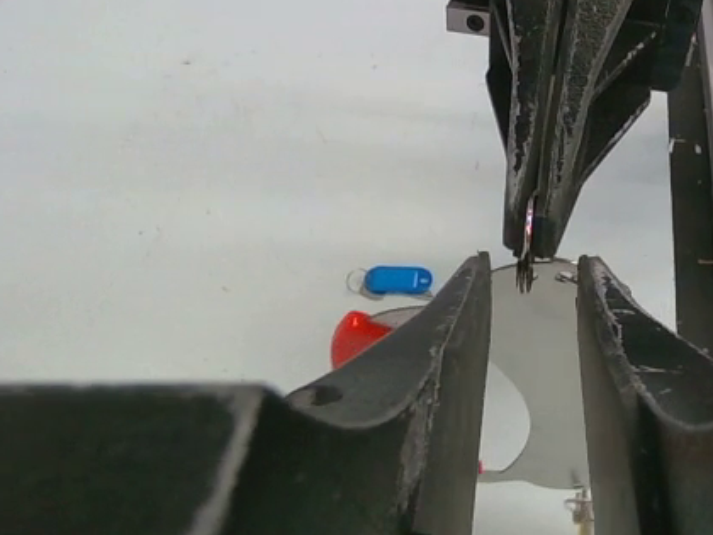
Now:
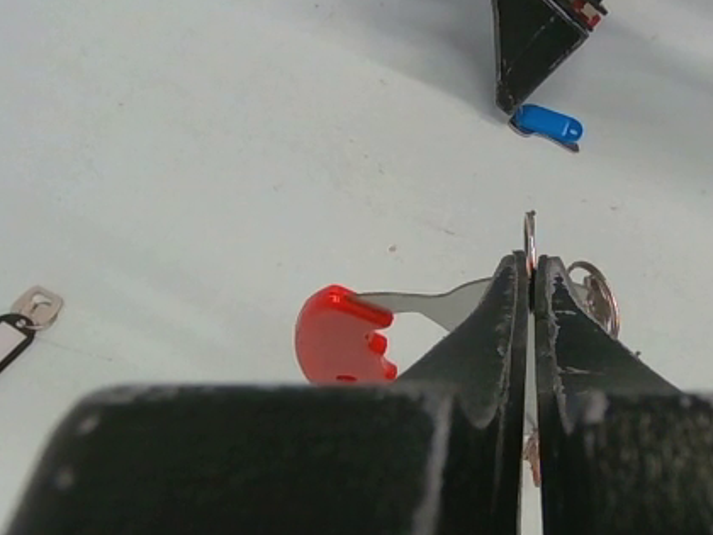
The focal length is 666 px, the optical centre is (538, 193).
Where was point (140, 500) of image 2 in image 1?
on the gripper
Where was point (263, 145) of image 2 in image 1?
hidden
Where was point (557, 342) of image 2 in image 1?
on the gripper
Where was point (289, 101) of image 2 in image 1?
[133, 337]
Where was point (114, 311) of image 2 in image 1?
out of view
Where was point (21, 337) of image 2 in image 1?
out of view
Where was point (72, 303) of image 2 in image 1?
out of view
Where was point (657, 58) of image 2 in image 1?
[485, 185]
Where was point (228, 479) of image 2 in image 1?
on the gripper
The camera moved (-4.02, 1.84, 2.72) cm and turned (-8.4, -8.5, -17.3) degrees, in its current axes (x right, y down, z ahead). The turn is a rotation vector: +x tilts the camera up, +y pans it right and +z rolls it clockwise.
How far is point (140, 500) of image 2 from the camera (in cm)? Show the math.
Same point in image 1: it moves with the camera, so can't triangulate
Depth ~ 3.1 cm
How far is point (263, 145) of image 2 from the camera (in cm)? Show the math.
Same point in image 1: hidden, so can't triangulate
Depth ~ 44.2 cm
